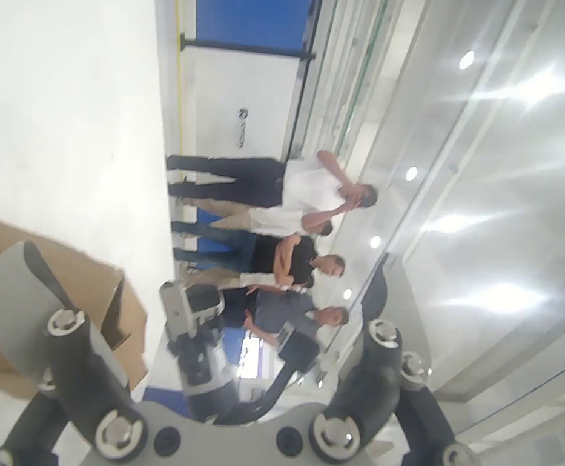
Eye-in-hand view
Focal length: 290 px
Seen from the camera, which is farther off, the spot at pixel (357,153) or the spot at pixel (462,26)?
The spot at pixel (357,153) is deeper.
Seen from the camera, which is farther off, the spot at pixel (500,370) or the spot at pixel (259,42)?
The spot at pixel (500,370) is deeper.
Seen from the camera, which is farther off, the spot at pixel (439,90) or the spot at pixel (152,68)?
The spot at pixel (439,90) is deeper.
What's the distance to the spot at pixel (400,19) from the camera position?
Its depth is about 4.12 metres.
Checking: how far is the spot at pixel (152,68) from the spot at pixel (439,90)?
My estimate is 4.68 metres.
How much is the distance from the spot at pixel (462,26) to the spot at pixel (259,42)?
Straight line: 2.73 metres.
